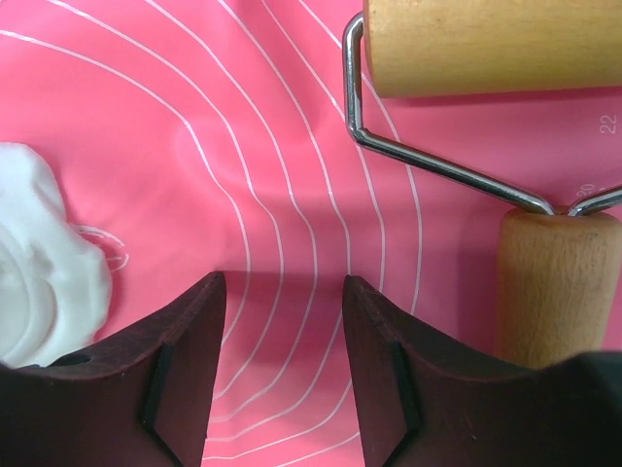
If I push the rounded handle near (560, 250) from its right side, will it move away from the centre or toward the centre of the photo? Toward the centre
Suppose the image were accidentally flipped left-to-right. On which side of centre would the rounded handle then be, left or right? Left
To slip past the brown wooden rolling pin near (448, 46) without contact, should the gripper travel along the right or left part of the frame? Left
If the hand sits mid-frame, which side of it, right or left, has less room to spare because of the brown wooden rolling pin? Right
